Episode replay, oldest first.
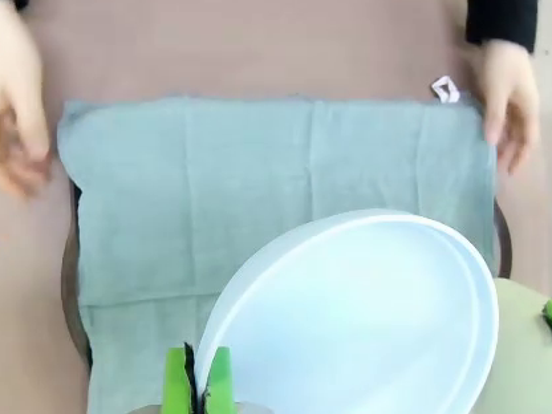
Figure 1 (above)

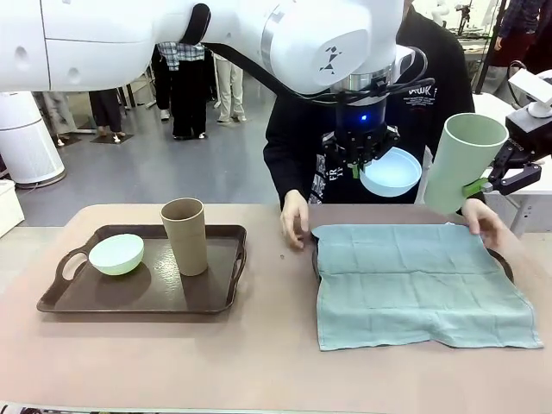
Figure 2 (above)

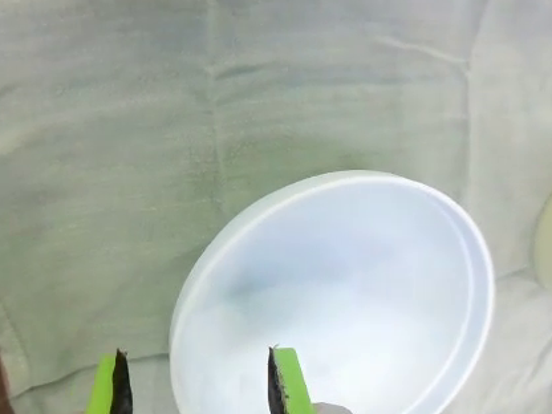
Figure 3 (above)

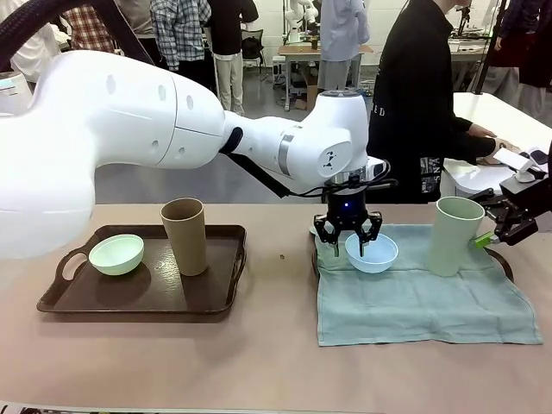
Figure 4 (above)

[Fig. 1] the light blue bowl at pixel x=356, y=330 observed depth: 0.18m
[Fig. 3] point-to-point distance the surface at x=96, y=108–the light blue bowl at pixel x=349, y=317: 0.12m
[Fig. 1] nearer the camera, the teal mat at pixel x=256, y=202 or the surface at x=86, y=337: the surface at x=86, y=337
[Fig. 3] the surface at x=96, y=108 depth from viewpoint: 0.14m
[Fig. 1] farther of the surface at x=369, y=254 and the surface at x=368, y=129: the surface at x=368, y=129
